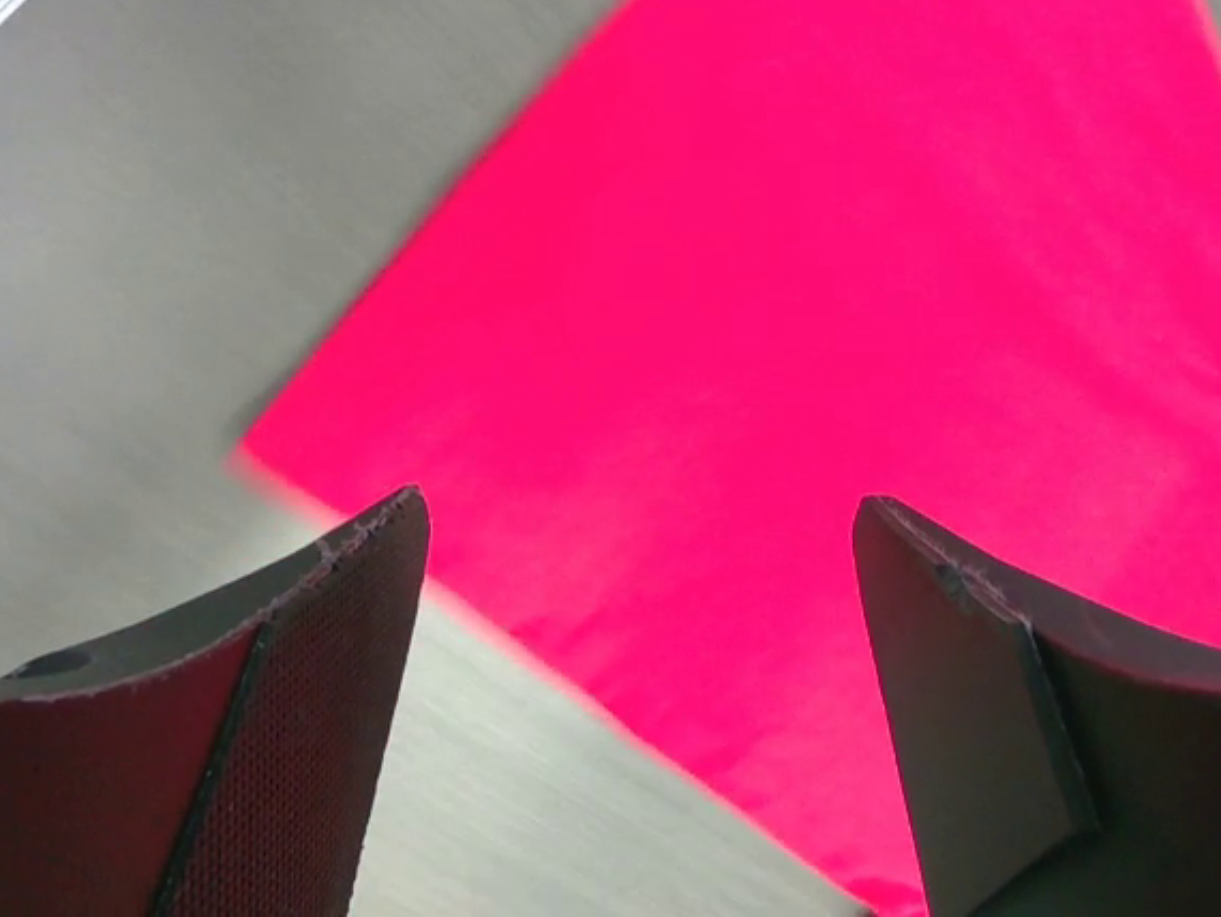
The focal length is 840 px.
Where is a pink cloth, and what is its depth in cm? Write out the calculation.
Location: (890, 208)
Edges: (642, 737), (1216, 55)
Size in the image = sqrt((1216 - 642)^2 + (737 - 55)^2) = 891 px
True size ≈ 43.5 cm
Depth = focal length * true size / size in the image = 840 * 43.5 / 891 = 41.0 cm
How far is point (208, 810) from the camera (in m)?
0.074
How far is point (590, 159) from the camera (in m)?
0.328
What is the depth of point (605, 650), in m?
0.370
